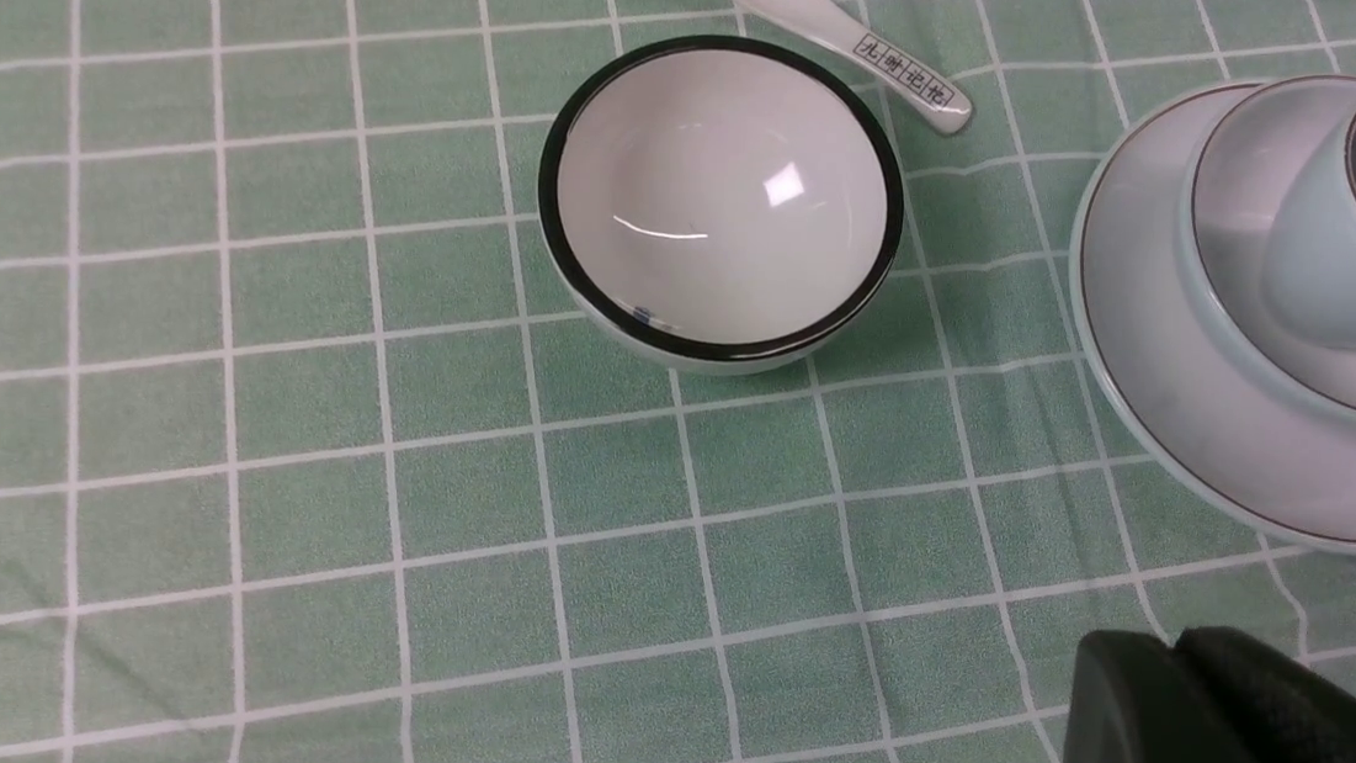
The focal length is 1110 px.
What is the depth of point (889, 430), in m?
0.381
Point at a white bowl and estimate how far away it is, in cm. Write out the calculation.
Pixel: (719, 199)
Edge pixels: (594, 76), (842, 324)
Apparent size = sqrt((842 - 594)^2 + (324 - 76)^2) = 351 px
Real size ≈ 11.1 cm
Depth = focal length * real size / apparent size = 1110 * 11.1 / 351 = 35.1 cm
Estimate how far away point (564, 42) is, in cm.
41.6
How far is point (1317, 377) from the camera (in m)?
0.392
